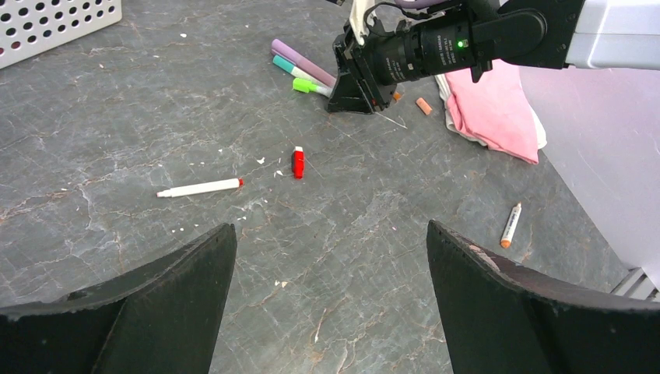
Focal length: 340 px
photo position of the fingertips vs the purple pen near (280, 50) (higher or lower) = lower
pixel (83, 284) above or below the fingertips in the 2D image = below
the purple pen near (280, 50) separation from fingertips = 39.4 cm
